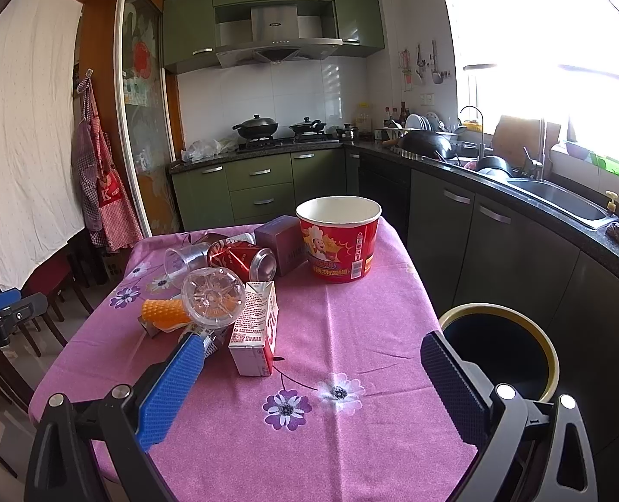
Depth estimate for the round bin seen at [501, 349], please. No need to be exact. Tell me briefly. Around 367 mm.
Say whether the pink flowered table seen at [355, 324] sits closer to the lens than the tabletop seen at [355, 432] does. no
Estimate how far from the lens pixel [127, 444] is. No need to be exact. Answer in a sentence. It's about 41 mm away.
which one is more distant pixel [238, 349] or the red paper bucket seen at [339, 241]
Answer in a sentence. It would be the red paper bucket seen at [339, 241].
Checking: how far is pixel [244, 368] from my camera right now? No need to be exact. Tell me briefly. Estimated at 260 mm.
distance from camera to pixel [507, 310]? No need to be exact. Tell me briefly. Close to 363 mm.
In three-dimensional space, how far apart are pixel [105, 275] and the round bin seen at [501, 349]? No need to be exact. Tell me briefly. roughly 2654 mm
